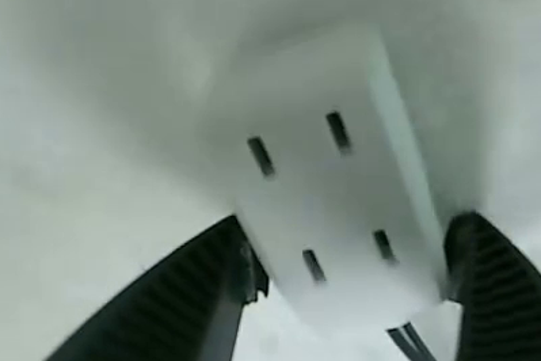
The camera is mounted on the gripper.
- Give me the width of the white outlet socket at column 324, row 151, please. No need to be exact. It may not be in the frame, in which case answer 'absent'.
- 3cm
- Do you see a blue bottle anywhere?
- No
